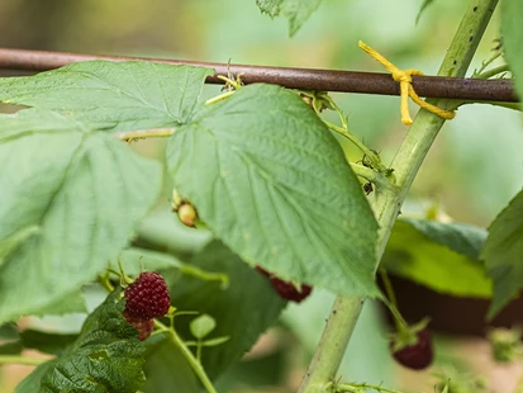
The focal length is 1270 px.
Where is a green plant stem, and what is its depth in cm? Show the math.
Pixel: (146, 133)
Endpoints: (117, 137), (175, 131)
Apparent span = sqrt((175 - 117)^2 + (137 - 131)^2) = 58 px
Physical span ≈ 1.9 cm
Distance = focal length * physical span / apparent span = 1270 * 1.9 / 58 = 41.6 cm
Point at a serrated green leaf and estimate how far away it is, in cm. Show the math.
Pixel: (276, 190)
Endpoints: (200, 112), (375, 292)
Apparent span = sqrt((375 - 200)^2 + (292 - 112)^2) = 251 px
Physical span ≈ 7.5 cm
Distance = focal length * physical span / apparent span = 1270 * 7.5 / 251 = 37.9 cm
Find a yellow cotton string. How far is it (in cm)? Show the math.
Pixel: (407, 88)
Endpoints: (364, 42), (442, 118)
Apparent span = sqrt((442 - 364)^2 + (118 - 42)^2) = 109 px
Physical span ≈ 3.7 cm
Distance = focal length * physical span / apparent span = 1270 * 3.7 / 109 = 43.1 cm
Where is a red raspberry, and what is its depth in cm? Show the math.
Pixel: (286, 288)
Endpoints: (257, 269), (305, 297)
Apparent span = sqrt((305 - 257)^2 + (297 - 269)^2) = 56 px
Physical span ≈ 2.4 cm
Distance = focal length * physical span / apparent span = 1270 * 2.4 / 56 = 54.4 cm
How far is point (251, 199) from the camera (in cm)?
37.6
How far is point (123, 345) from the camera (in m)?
0.445
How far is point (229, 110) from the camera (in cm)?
40.5
